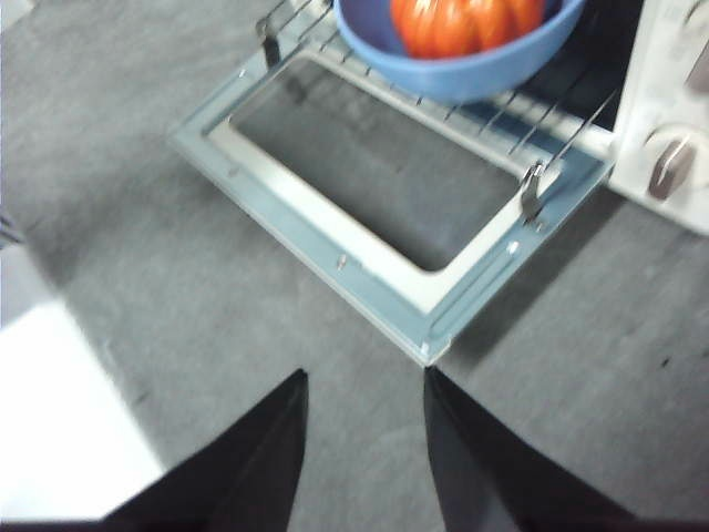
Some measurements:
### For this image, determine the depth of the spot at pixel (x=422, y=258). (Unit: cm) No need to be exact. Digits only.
34

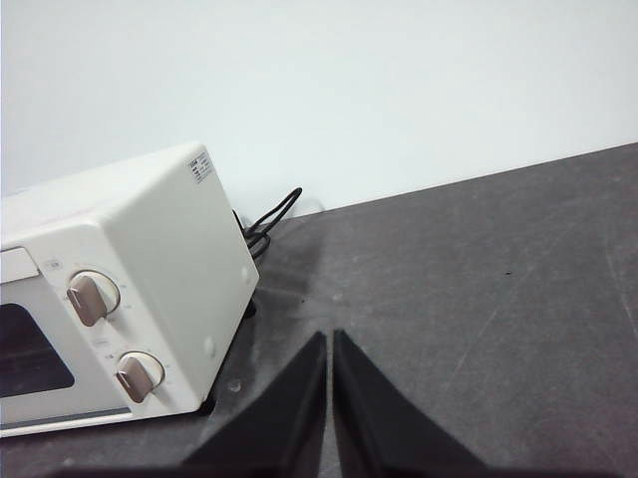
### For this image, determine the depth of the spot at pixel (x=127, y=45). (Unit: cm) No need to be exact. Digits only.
67

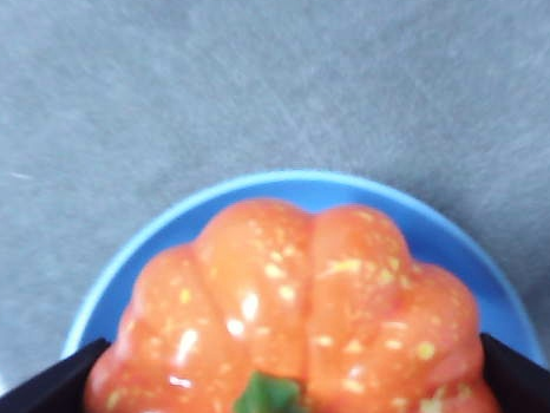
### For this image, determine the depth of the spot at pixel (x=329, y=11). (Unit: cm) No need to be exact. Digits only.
23

